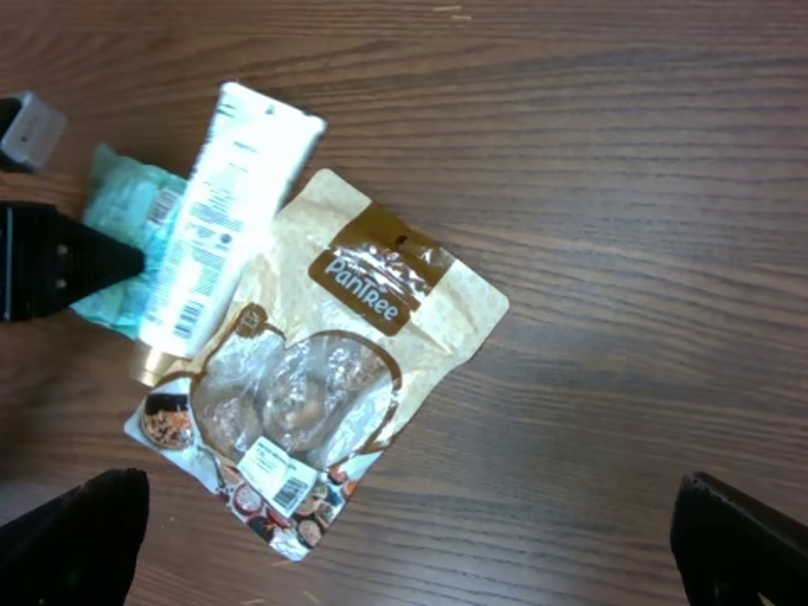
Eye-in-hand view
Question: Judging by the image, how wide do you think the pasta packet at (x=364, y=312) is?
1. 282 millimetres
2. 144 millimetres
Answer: 2.

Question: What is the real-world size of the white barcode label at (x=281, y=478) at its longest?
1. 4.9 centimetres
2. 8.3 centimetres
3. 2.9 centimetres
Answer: 1.

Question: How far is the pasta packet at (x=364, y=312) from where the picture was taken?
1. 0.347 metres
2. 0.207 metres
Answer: 1.

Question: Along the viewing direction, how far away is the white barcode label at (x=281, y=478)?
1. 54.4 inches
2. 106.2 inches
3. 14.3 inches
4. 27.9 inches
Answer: 3.

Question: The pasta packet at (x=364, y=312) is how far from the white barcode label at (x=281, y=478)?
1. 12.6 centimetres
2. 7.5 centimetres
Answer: 1.

